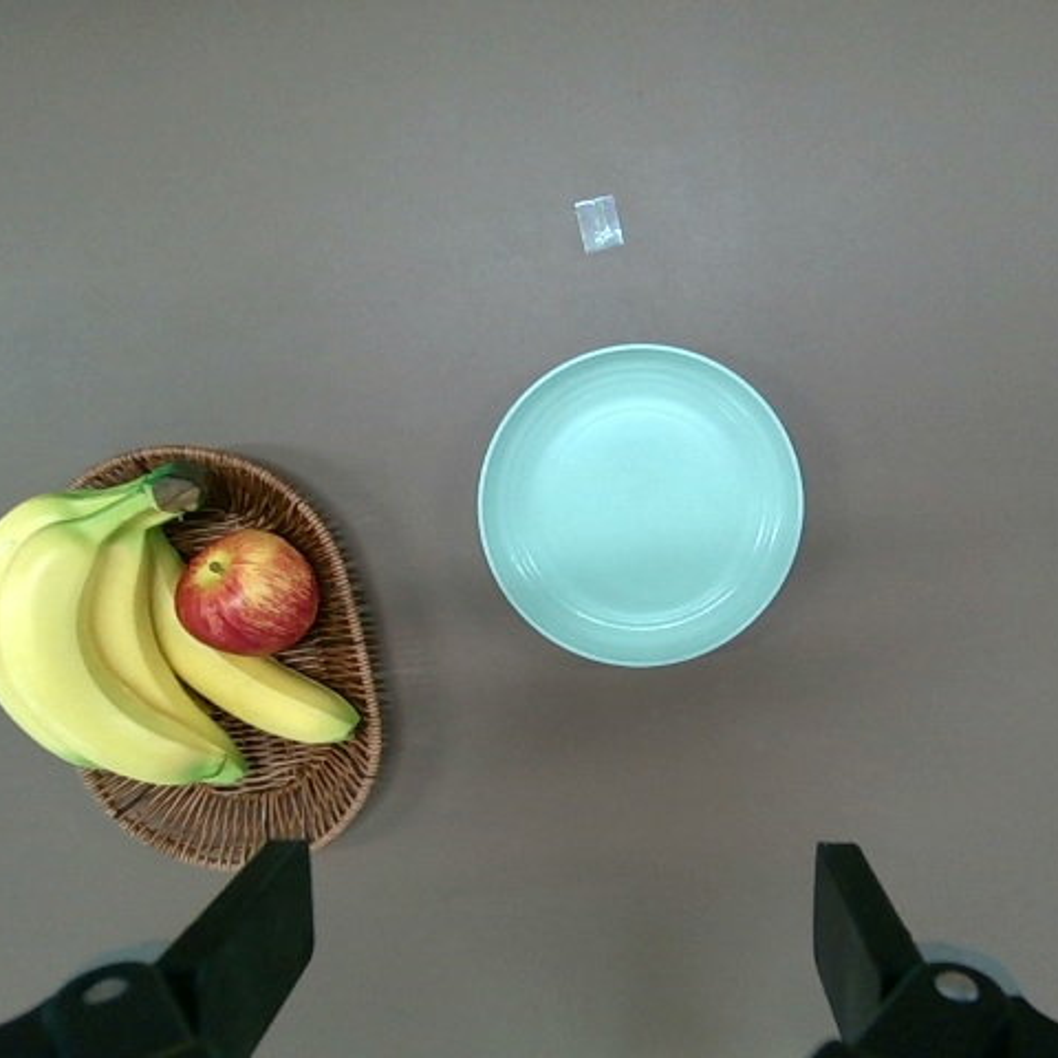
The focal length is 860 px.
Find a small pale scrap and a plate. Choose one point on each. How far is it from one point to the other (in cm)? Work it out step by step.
Small pale scrap: at (598, 223), depth ≈ 50.8 cm
Plate: at (644, 501), depth ≈ 53.5 cm
Gap in the image plane ≈ 16.7 cm
Depth gap = 53.5 − 50.8 = 2.7 cm
Total distance = √(gap in the image plane² + depth gap²) = √(16.7² + 2.7²) = 16.9 cm
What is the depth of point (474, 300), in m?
0.52
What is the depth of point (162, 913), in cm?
59.6
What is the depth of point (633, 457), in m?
0.53
